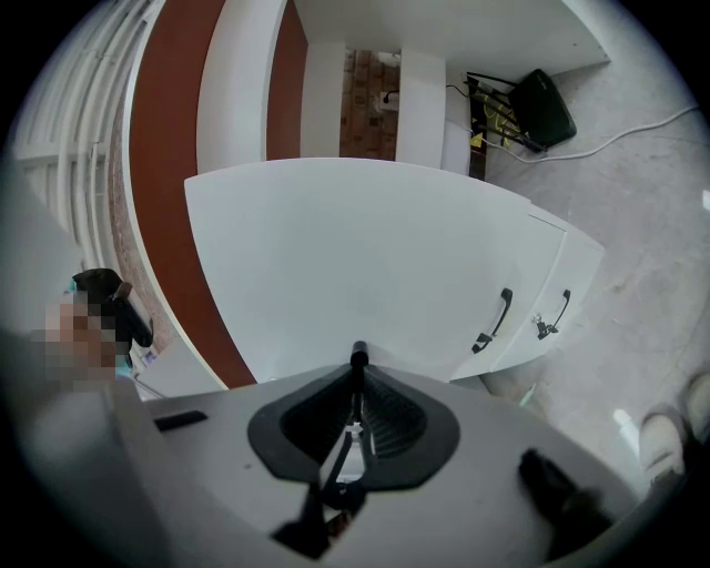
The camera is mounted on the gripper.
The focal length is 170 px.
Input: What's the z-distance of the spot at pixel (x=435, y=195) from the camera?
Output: Roughly 10.8 centimeters from the viewpoint.
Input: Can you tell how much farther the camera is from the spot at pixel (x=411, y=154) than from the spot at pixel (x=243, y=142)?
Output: Around 33.0 centimeters deeper.
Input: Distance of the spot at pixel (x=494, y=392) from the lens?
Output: That's 46.6 centimeters.
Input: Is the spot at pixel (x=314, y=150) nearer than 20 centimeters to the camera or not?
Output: No.
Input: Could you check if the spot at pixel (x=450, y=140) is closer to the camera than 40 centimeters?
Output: No.
